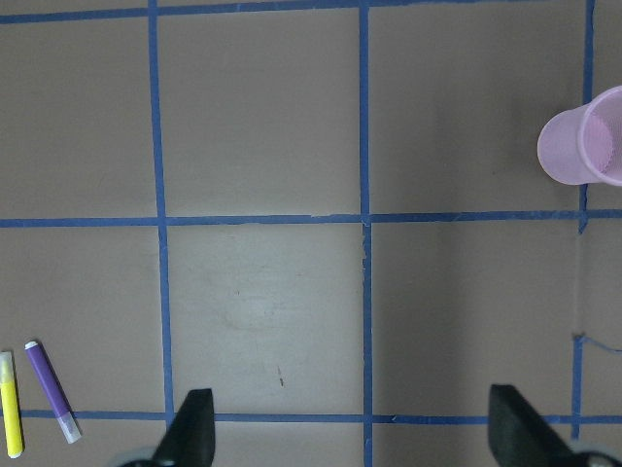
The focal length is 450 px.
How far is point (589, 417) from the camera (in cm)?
52.2
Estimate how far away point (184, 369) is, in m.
0.547
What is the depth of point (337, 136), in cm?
51.5
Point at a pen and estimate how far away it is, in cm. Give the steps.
Pixel: (35, 354)
Edge pixels: (30, 341), (75, 441)
Apparent size = √((75 - 30)² + (441 - 341)²) = 110 px
True size ≈ 13.5 cm
Depth = focal length · true size / apparent size = 450 · 13.5 / 110 = 55.2 cm
